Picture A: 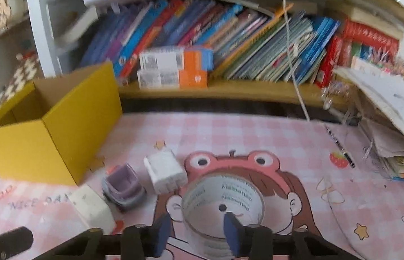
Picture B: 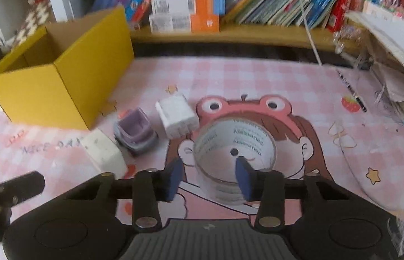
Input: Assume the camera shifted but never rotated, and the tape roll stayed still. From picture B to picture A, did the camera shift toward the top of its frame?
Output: yes
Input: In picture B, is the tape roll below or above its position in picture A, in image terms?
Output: above
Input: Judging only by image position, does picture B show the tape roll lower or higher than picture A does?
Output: higher
